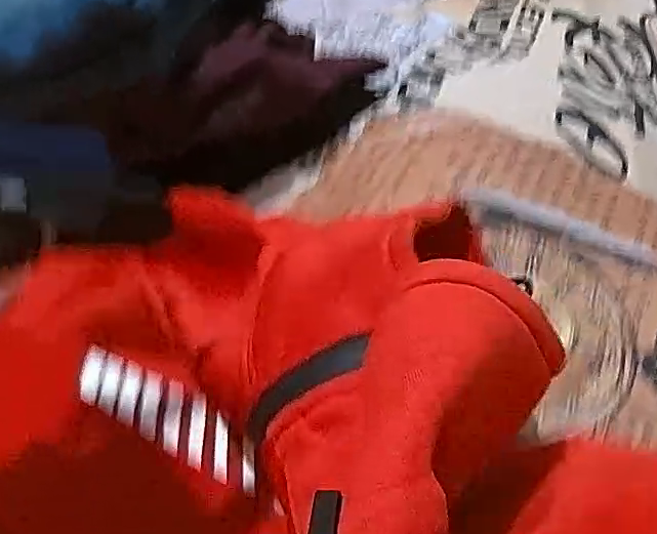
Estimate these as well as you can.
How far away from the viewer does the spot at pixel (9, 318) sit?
34.8 cm.

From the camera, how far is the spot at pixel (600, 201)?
34.8 cm.

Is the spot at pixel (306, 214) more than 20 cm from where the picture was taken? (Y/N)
Y.

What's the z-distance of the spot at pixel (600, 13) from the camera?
53.8 cm.

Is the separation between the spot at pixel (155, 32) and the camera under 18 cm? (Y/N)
N.

